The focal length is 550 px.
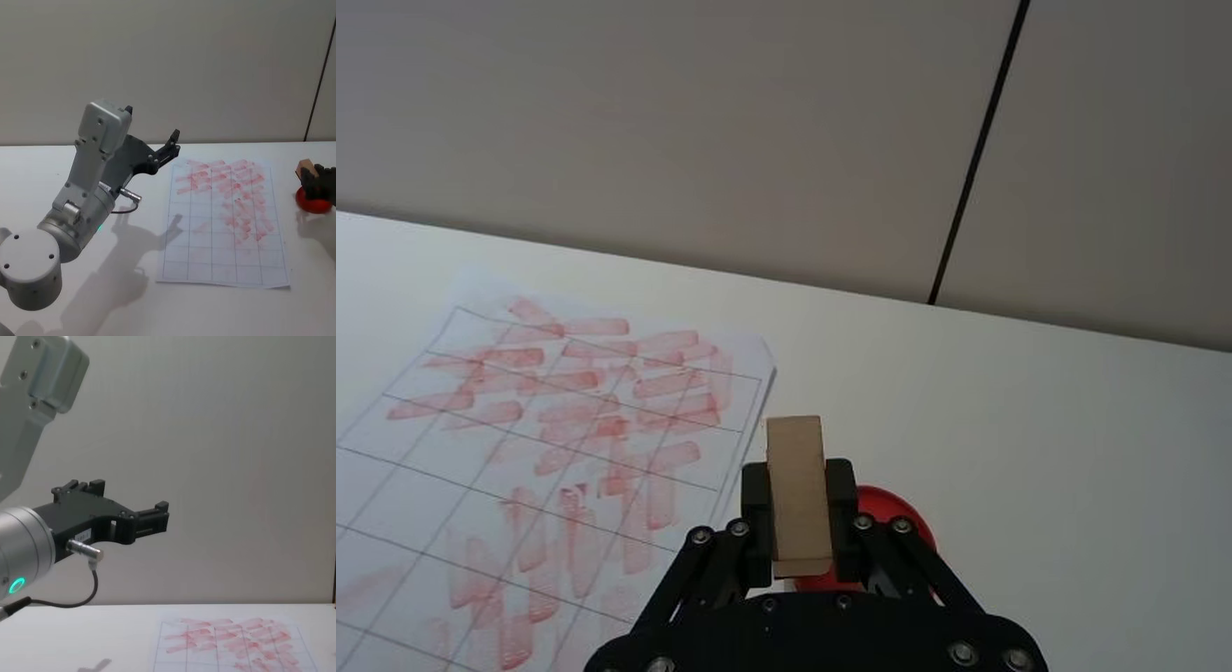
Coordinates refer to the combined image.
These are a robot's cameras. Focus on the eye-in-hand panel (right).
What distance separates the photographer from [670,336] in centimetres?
32.0

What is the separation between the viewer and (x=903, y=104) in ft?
0.974

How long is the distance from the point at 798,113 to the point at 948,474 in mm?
213

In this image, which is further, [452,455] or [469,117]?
[469,117]

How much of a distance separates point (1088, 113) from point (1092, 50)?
0.030 m

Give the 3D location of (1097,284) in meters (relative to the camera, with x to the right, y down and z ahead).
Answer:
(0.193, -0.032, 0.341)

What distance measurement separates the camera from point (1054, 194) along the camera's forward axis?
31.1 centimetres

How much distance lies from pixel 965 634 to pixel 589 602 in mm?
181

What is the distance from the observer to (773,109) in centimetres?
31.4

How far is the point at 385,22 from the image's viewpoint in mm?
333

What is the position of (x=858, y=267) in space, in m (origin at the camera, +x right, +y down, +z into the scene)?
(0.048, -0.045, 0.371)

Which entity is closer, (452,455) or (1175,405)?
(452,455)

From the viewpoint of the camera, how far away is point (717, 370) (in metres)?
0.306

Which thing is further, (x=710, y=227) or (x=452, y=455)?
(x=710, y=227)

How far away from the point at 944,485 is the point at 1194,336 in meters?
0.213

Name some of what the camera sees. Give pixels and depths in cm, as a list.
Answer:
- stamp [796, 491]: 15.8 cm
- dish [888, 502]: 25.4 cm

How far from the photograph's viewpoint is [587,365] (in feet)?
1.000

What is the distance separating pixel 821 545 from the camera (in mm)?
151
